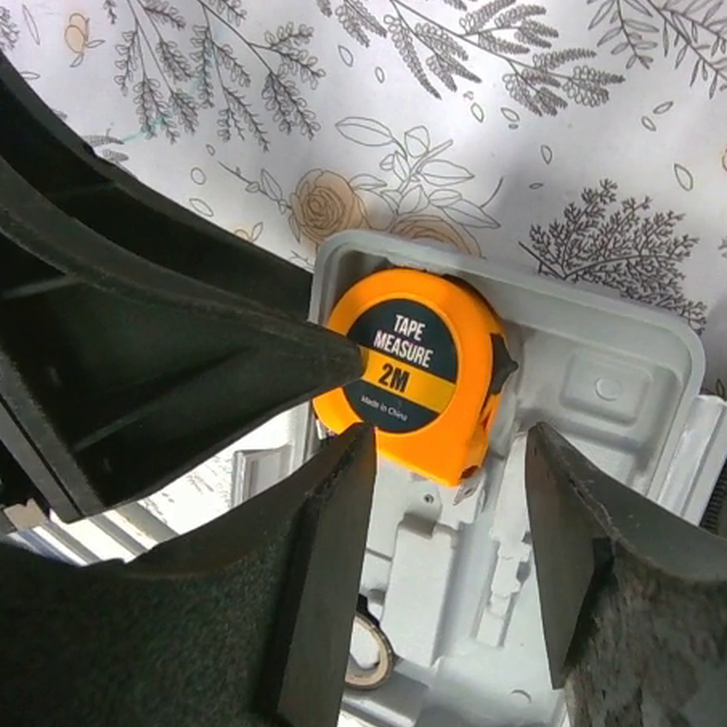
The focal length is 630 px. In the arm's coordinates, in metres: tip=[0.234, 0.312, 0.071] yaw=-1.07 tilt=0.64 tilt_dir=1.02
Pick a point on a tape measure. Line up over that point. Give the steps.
Tape measure: pixel (430, 337)
Where the gripper would land: (492, 386)
Gap right in the image ≈ -0.020 m
Gap up in the image ≈ 0.012 m
Image right, in the arm's axes = (cos(yaw), sin(yaw)) = (cos(-1.07), sin(-1.07)) = (0.480, -0.877)
Image up, in the arm's axes = (-sin(yaw), cos(yaw)) = (0.877, 0.480)
Move = gap right * image right + gap up * image up = -0.020 * (0.480, -0.877) + 0.012 * (0.877, 0.480) = (0.001, 0.023) m
New position = tip + move = (0.234, 0.312) + (0.001, 0.023) = (0.235, 0.335) m
Length of the move = sqrt(0.001^2 + 0.023^2) = 0.023 m
Lined up to begin with (within 0.02 m)? 0.023 >= 0.02, so no
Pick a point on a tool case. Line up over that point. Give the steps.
Tool case: pixel (612, 366)
Where the gripper would land: (492, 386)
Gap right in the image ≈ 0.030 m
Gap up in the image ≈ 0.001 m
Image right, in the arm's axes = (cos(yaw), sin(yaw)) = (cos(-1.07), sin(-1.07)) = (0.480, -0.877)
Image up, in the arm's axes = (-sin(yaw), cos(yaw)) = (0.877, 0.480)
Move = gap right * image right + gap up * image up = 0.030 * (0.480, -0.877) + 0.001 * (0.877, 0.480) = (0.015, -0.026) m
New position = tip + move = (0.234, 0.312) + (0.015, -0.026) = (0.249, 0.286) m
Length of the move = sqrt(0.015^2 + (-0.026)^2) = 0.030 m
Lined up to begin with (within 0.02 m)? 0.030 >= 0.02, so no
